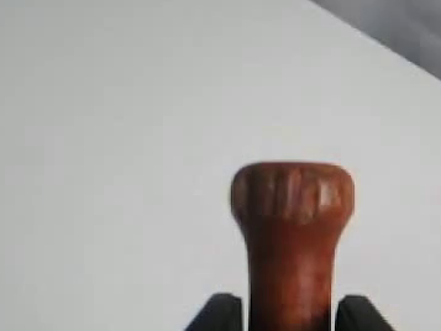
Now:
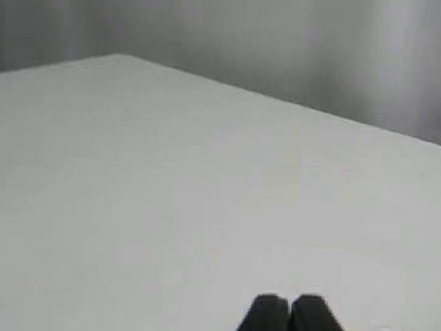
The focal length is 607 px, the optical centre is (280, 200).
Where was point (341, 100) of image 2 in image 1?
out of view
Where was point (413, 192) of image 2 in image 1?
[340, 155]
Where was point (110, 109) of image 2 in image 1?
out of view
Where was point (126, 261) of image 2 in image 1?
out of view
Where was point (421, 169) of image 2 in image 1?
[369, 112]
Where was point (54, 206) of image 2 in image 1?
out of view
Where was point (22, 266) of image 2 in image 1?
out of view
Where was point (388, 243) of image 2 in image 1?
hidden
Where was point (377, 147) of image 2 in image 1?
[326, 61]
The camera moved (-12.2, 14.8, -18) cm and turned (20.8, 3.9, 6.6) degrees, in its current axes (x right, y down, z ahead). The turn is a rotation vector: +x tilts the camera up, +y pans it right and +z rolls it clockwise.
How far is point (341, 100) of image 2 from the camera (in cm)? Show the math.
In image 1: out of view, so can't triangulate
Depth ≈ 92.0 cm
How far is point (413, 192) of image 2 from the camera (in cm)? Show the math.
In image 1: (340, 155)
Lens distortion: small
Corrected for the turn = (340, 155) rotated by (-20.8, -3.9, -6.6) degrees = (307, 375)
Shift in y = 375 − 192 = 183 px
Pixels from centre = 375 − 200 = 175 px
Depth = (focal length × move down − pixels from centre × move ahead) / shift = (607 × 14.8 − 175 × (-18)) / 183 = (8983.6 − (-3150)) / 183 = 12133.6 / 183 = 66.3 cm
